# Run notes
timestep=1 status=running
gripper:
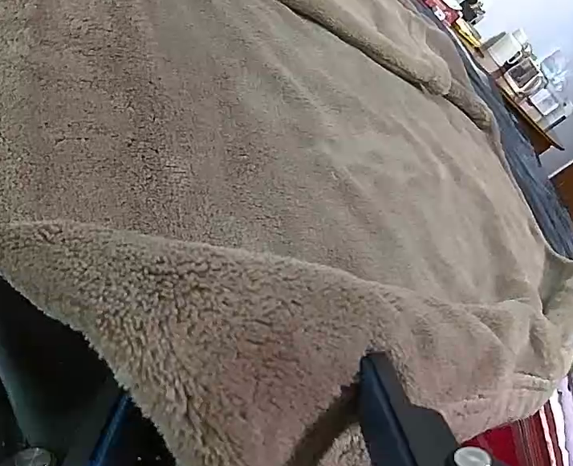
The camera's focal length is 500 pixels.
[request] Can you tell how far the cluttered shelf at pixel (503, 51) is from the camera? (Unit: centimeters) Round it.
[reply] Approximately 234 cm
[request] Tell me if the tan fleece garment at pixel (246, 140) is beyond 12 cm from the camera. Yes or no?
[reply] Yes
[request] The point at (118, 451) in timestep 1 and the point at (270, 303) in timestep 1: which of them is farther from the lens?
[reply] The point at (270, 303) in timestep 1
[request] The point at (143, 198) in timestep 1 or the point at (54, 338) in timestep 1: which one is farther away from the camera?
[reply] The point at (143, 198) in timestep 1
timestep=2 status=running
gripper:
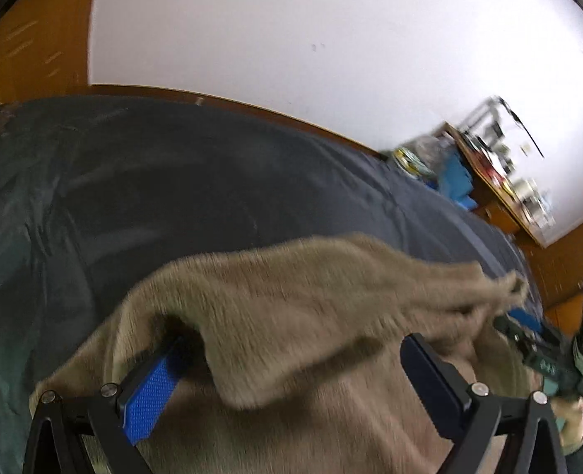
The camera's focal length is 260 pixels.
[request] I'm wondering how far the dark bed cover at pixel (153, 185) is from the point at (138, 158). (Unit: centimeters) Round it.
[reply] Approximately 3 cm
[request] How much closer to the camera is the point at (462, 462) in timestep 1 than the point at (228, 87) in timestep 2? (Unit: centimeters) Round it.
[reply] 111 cm
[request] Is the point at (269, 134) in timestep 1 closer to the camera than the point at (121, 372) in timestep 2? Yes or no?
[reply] No
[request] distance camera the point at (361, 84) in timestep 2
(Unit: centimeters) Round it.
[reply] Approximately 118 cm
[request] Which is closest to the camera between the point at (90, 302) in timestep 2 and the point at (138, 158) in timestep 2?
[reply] The point at (90, 302) in timestep 2
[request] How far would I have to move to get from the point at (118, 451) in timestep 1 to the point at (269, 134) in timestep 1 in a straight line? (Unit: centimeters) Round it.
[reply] Approximately 15 cm
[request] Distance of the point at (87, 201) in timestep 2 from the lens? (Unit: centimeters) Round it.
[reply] Approximately 14 cm
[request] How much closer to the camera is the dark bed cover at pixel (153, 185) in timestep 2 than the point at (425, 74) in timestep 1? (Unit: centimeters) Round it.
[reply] 23 cm
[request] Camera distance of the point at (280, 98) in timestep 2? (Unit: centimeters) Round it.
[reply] Approximately 127 cm
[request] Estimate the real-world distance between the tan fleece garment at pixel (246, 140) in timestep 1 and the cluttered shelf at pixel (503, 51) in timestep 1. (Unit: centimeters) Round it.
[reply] Approximately 263 cm
